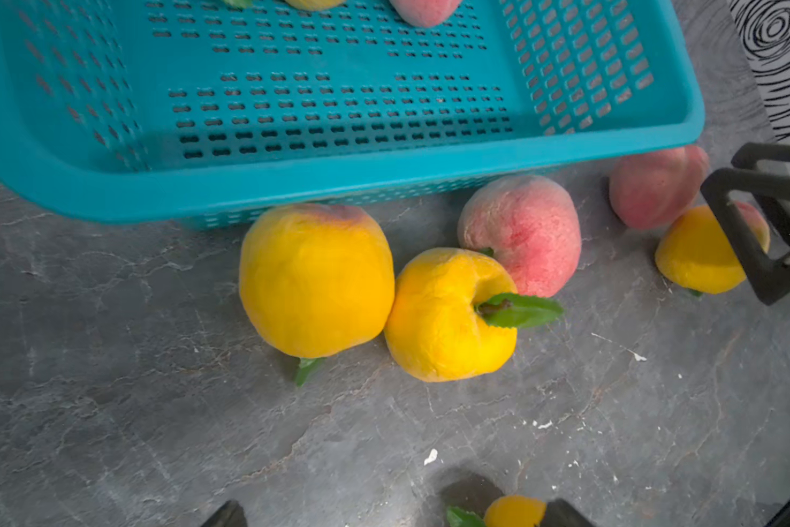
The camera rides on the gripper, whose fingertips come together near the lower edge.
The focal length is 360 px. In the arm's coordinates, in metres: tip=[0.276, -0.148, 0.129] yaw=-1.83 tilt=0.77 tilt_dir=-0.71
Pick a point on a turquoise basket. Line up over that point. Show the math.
Turquoise basket: pixel (141, 104)
Where the gripper would land: (308, 452)
Offset right in the picture ≈ -0.100 m
Offset up in the picture ≈ 0.176 m
Picture right, in the arm's axes = (cos(yaw), sin(yaw)) = (cos(-1.83), sin(-1.83)) = (-0.256, -0.967)
Picture up, in the arm's axes = (-sin(yaw), cos(yaw)) = (0.967, -0.256)
Move = offset right × picture right + offset up × picture up = -0.100 × (-0.256, -0.967) + 0.176 × (0.967, -0.256) = (0.196, 0.052) m
New position = tip + move = (0.276, -0.148) + (0.196, 0.052) = (0.472, -0.096) m
Distance to move = √(0.196² + 0.052²) = 0.203 m
Lined up already (within 0.02 m)? 0.203 ≥ 0.02, so no
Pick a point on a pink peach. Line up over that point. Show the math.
Pink peach: pixel (519, 218)
Where the gripper would land: (308, 452)
Offset right in the picture ≈ 0.104 m
Offset up in the picture ≈ 0.124 m
Picture right, in the arm's axes = (cos(yaw), sin(yaw)) = (cos(-1.83), sin(-1.83)) = (-0.256, -0.967)
Picture up, in the arm's axes = (-sin(yaw), cos(yaw)) = (0.967, -0.256)
Move = offset right × picture right + offset up × picture up = 0.104 × (-0.256, -0.967) + 0.124 × (0.967, -0.256) = (0.093, -0.132) m
New position = tip + move = (0.276, -0.148) + (0.093, -0.132) = (0.369, -0.280) m
Distance to move = √(0.093² + (-0.132)²) = 0.161 m
Lined up already (within 0.02 m)? 0.161 ≥ 0.02, so no
